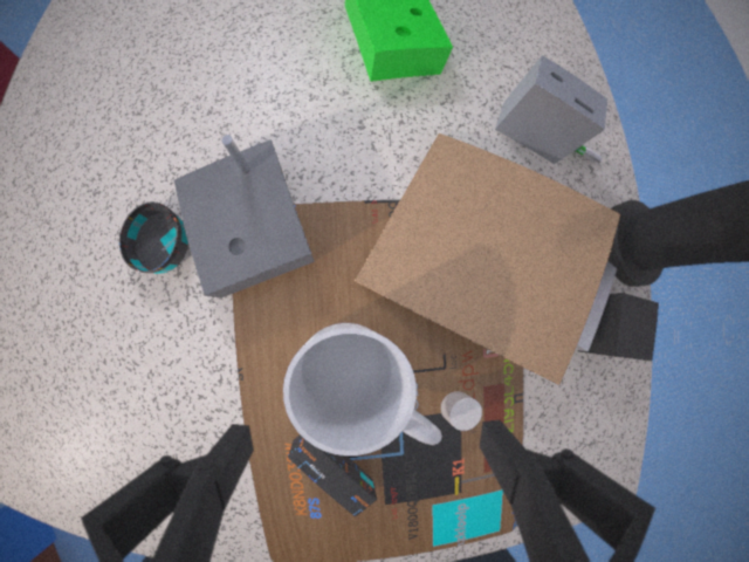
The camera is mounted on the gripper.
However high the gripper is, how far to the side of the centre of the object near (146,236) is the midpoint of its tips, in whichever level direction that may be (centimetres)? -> 19.2
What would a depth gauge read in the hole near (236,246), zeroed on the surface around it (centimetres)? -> 0.4
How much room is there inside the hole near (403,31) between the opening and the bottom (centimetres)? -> 0.6
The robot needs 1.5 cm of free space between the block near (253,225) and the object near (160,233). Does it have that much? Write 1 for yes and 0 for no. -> 0
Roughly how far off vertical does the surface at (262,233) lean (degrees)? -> 90
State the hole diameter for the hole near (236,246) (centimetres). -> 1.2
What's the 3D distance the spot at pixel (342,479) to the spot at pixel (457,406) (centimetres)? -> 9.9
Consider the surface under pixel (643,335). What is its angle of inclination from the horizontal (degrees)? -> 0
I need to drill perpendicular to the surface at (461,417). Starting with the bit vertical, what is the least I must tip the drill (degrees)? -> 0
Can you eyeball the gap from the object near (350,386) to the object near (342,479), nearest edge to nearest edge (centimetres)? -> 1.3
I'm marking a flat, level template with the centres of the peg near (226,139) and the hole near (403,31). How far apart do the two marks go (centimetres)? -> 18.0
